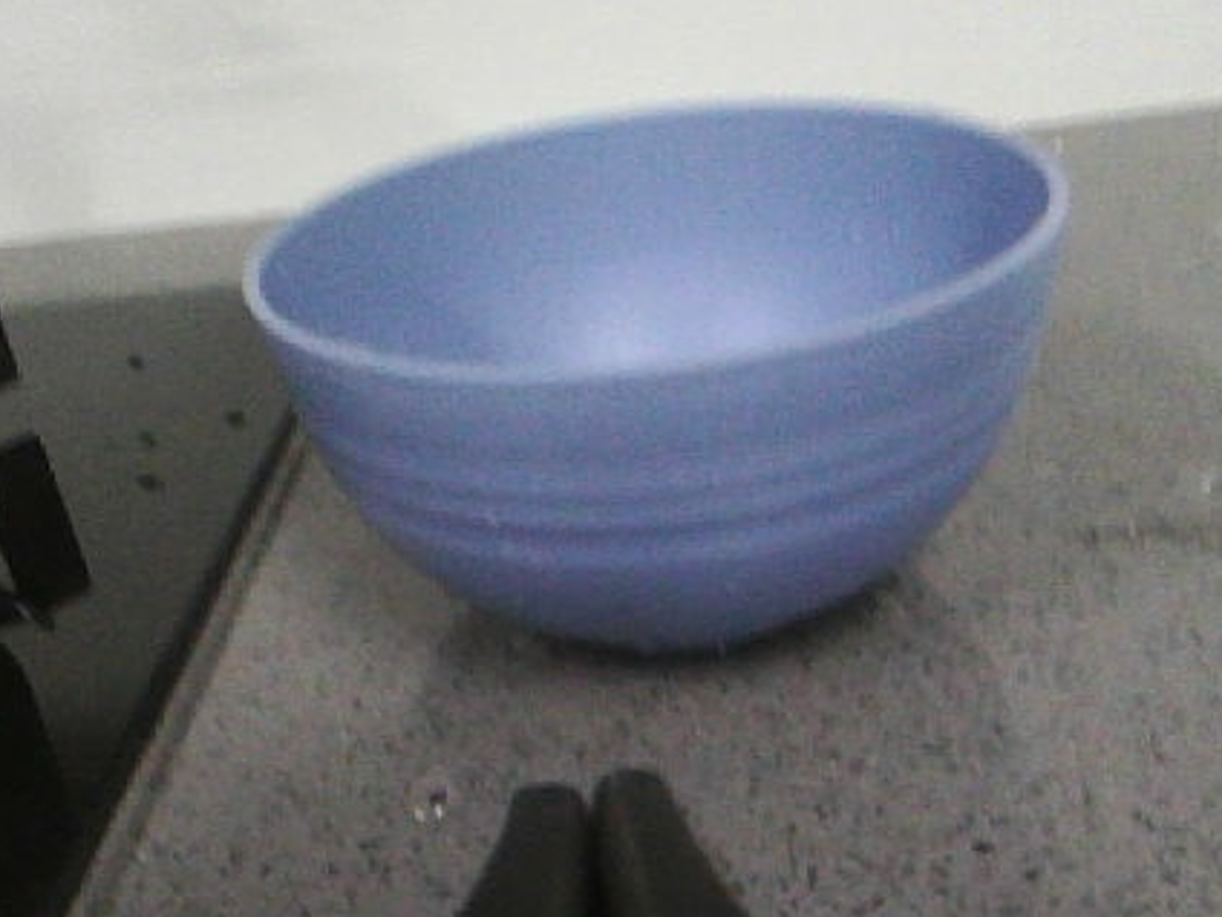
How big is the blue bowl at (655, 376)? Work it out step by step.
Actual size: about 12.0 cm
Edge pixels: (301, 417), (1032, 347)
Apparent size = sqrt((1032 - 301)^2 + (417 - 347)^2) = 734 px
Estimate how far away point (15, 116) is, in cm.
55.4
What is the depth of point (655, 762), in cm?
24.1
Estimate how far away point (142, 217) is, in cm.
57.5
